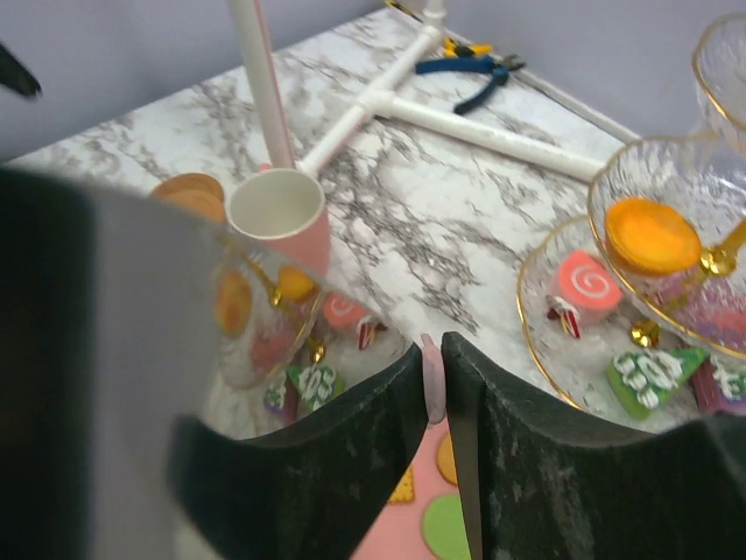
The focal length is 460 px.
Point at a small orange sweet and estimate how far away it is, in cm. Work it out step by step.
Location: (651, 239)
Edges: (606, 236), (697, 236)
Size in the image = 697 - 606 = 91 px
True size ~ 6.2 cm
Depth = focal length * true size / size in the image = 460 * 6.2 / 91 = 31.3 cm
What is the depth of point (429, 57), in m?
0.68
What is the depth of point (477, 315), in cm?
43.0
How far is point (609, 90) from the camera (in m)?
0.57
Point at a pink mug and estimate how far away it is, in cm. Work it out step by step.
Location: (278, 209)
Edges: (240, 186), (329, 233)
Size in the image = sqrt((329 - 240)**2 + (233 - 186)**2) = 101 px
True size ~ 8.9 cm
Depth = focal length * true size / size in the image = 460 * 8.9 / 101 = 40.5 cm
